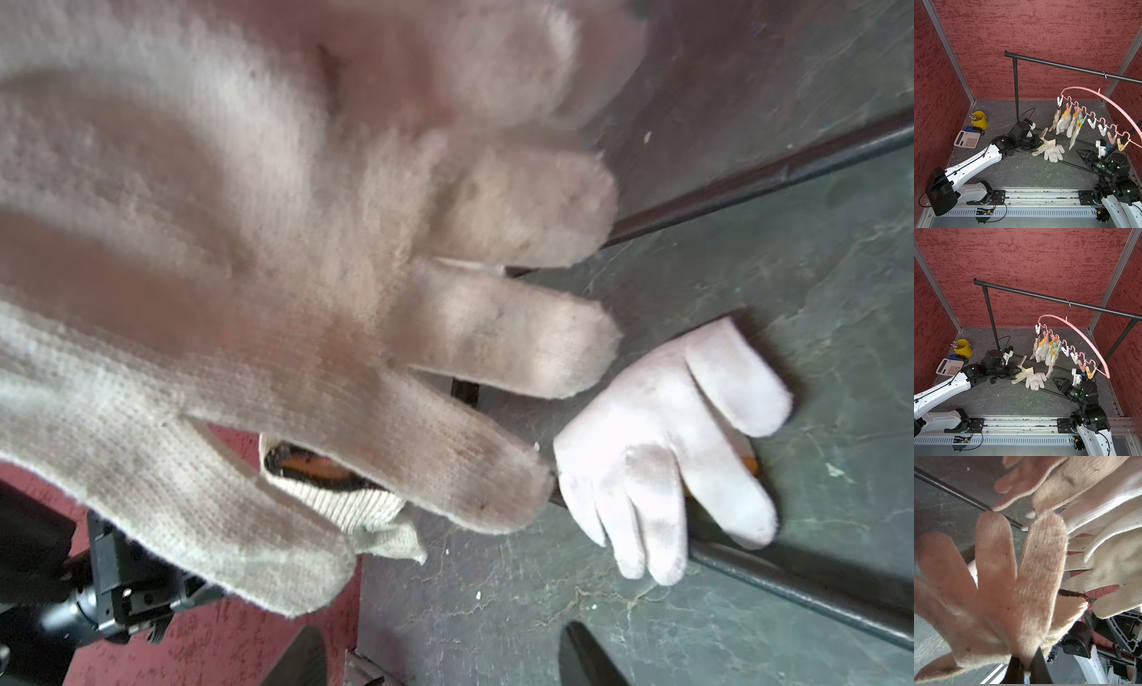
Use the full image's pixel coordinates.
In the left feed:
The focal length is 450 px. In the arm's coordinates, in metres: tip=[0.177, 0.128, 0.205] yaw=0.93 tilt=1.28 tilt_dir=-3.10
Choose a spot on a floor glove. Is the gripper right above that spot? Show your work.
Floor glove: at (675, 448)
Where the gripper would land: (907, 625)
Offset right in the image ≈ -0.070 m
Offset up in the image ≈ 0.081 m
Image right, in the arm's axes = (cos(yaw), sin(yaw)) = (cos(0.93), sin(0.93)) = (0.598, 0.802)
Image up, in the arm's axes = (-sin(yaw), cos(yaw)) = (-0.802, 0.598)
Move = offset right × image right + offset up × image up = -0.070 × (0.598, 0.802) + 0.081 × (-0.802, 0.598) = (-0.107, -0.008) m
Goal = tip + move = (0.177, 0.128) + (-0.107, -0.008) = (0.070, 0.120) m
Distance to move = √((-0.107)² + (-0.008)²) = 0.107 m
Lined up (within 0.02 m)? 0.107 ≥ 0.02, so no
